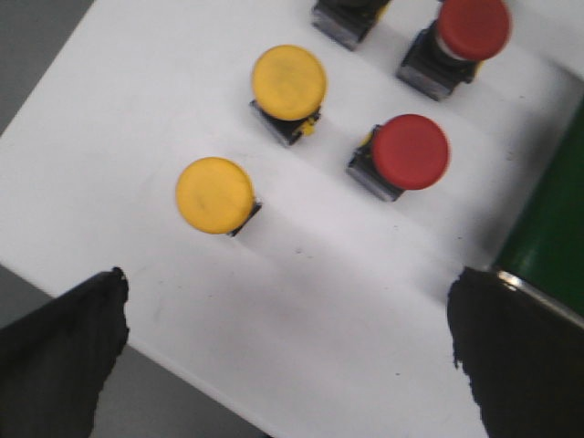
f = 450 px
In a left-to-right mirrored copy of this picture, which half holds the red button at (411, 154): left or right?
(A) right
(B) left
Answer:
B
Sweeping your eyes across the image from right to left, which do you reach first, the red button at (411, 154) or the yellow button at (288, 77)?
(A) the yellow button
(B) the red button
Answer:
B
